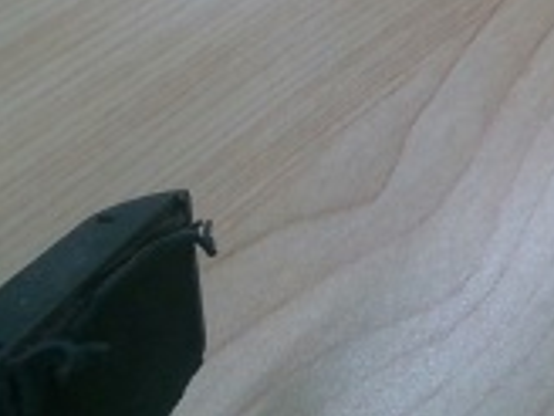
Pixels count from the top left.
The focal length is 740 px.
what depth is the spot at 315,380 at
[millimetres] 127 millimetres
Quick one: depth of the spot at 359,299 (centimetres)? 13.2 centimetres
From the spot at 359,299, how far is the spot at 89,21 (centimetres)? 9.2 centimetres
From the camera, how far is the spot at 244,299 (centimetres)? 13.6 centimetres
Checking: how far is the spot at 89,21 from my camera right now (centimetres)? 17.6 centimetres
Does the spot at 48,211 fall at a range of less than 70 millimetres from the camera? nope
